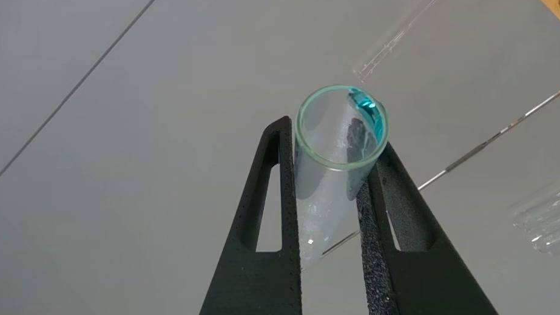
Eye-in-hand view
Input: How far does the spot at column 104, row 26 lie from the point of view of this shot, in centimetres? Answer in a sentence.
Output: The spot at column 104, row 26 sits 55.7 centimetres from the camera.
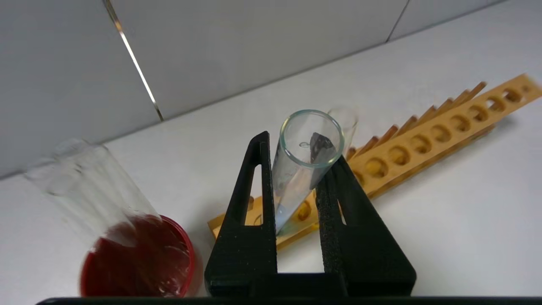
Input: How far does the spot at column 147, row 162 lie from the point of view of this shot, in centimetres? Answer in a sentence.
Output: The spot at column 147, row 162 sits 34.5 centimetres from the camera.
